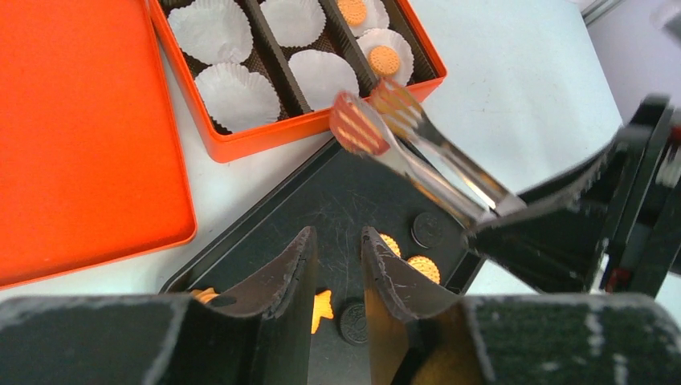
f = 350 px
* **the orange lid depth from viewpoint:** 32 cm
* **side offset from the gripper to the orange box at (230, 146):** Left 11 cm
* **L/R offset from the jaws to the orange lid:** Left 23 cm
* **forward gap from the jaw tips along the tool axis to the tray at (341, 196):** 18 cm
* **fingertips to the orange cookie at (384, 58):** 40 cm
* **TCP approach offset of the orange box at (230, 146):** 17 cm
